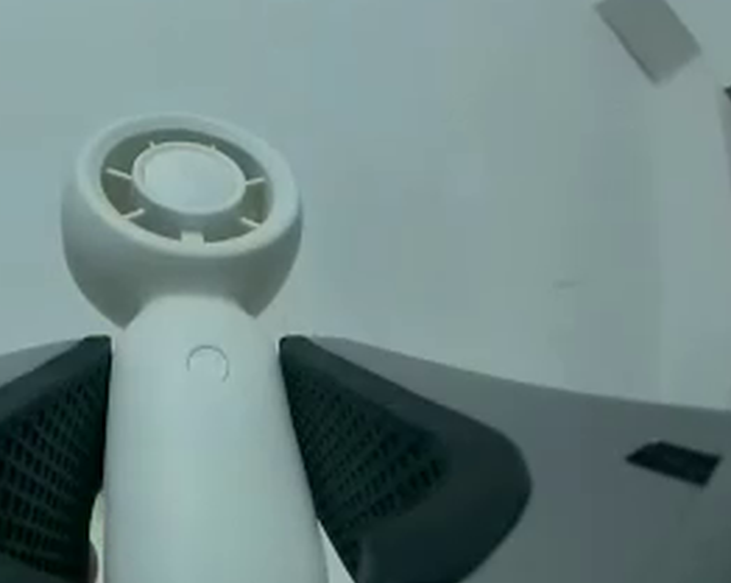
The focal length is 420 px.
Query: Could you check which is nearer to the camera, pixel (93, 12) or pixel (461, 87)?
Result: pixel (93, 12)
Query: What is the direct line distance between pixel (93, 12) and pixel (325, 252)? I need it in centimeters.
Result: 47.5
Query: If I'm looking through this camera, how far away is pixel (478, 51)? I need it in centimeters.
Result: 66.6
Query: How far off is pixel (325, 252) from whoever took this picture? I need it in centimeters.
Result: 58.4
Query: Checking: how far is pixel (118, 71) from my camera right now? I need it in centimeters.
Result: 43.0
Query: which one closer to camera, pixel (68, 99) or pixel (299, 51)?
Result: pixel (68, 99)
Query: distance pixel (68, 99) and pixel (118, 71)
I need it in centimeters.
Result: 8.1
